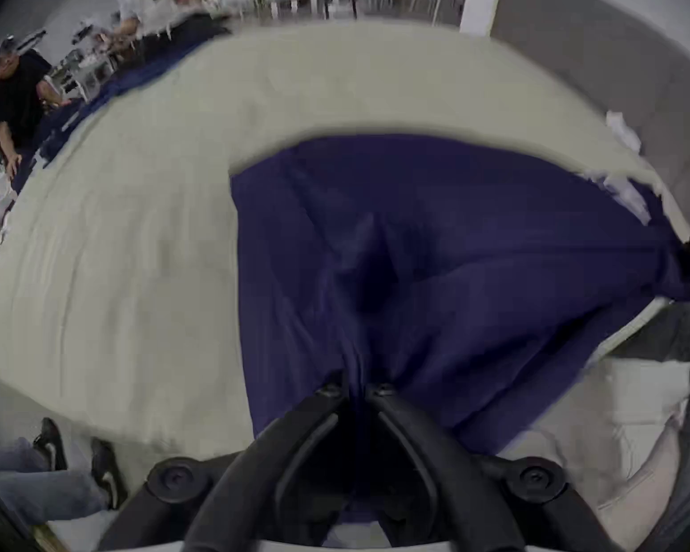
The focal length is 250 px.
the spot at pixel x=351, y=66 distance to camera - 33 centimeters
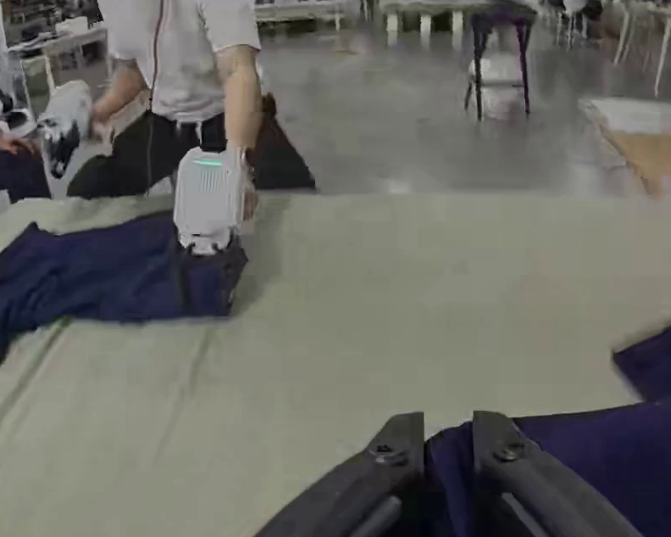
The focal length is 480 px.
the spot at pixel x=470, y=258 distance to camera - 78 centimeters
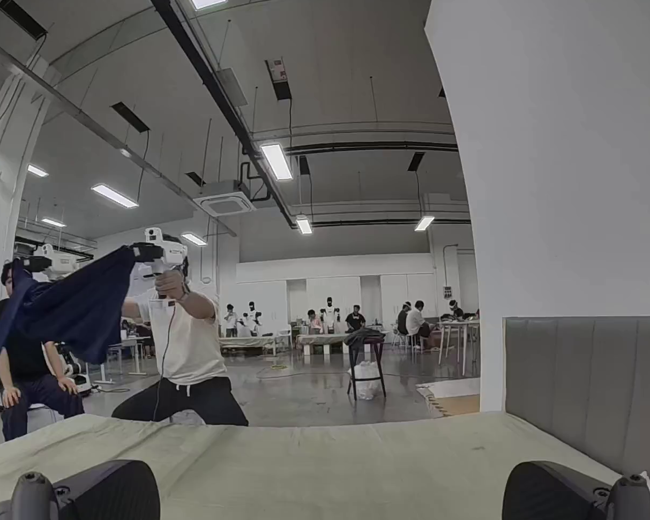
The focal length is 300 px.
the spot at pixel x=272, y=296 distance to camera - 868 centimeters
